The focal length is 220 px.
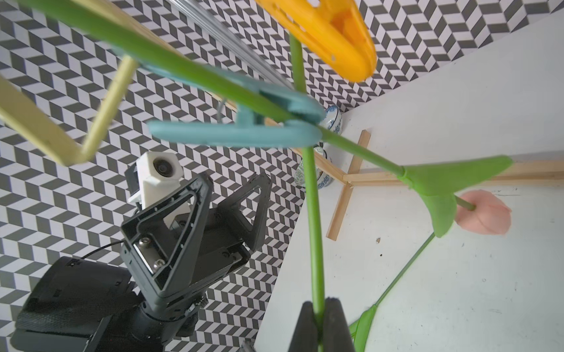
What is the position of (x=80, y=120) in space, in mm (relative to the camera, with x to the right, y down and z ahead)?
(-420, -109, 522)

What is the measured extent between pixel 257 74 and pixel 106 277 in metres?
0.634

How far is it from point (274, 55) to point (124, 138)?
1.416 ft

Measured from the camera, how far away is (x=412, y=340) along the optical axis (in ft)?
0.888

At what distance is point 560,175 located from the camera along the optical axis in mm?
197

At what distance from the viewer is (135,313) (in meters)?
0.232

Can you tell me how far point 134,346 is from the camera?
9.15 inches

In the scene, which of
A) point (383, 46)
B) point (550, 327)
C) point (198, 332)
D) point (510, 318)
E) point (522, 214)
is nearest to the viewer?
point (550, 327)

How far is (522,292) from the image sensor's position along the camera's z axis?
0.204m

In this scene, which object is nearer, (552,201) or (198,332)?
(552,201)

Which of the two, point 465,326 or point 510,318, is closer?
point 510,318

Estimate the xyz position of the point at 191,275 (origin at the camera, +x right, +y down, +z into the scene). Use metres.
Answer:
(-0.067, 0.071, 0.173)

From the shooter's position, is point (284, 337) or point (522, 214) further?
point (284, 337)

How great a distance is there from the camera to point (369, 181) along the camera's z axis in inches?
17.41

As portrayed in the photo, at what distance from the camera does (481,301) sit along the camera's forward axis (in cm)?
22.9

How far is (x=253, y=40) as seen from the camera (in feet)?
2.128

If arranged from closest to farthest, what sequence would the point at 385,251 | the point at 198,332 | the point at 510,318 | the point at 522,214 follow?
1. the point at 510,318
2. the point at 522,214
3. the point at 385,251
4. the point at 198,332

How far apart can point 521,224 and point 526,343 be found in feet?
0.383

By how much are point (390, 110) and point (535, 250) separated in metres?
0.370

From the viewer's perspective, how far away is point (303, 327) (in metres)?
0.070

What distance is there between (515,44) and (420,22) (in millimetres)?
157

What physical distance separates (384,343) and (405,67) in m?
0.519

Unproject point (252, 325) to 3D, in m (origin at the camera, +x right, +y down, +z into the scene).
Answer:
(-0.087, 0.420, 0.664)
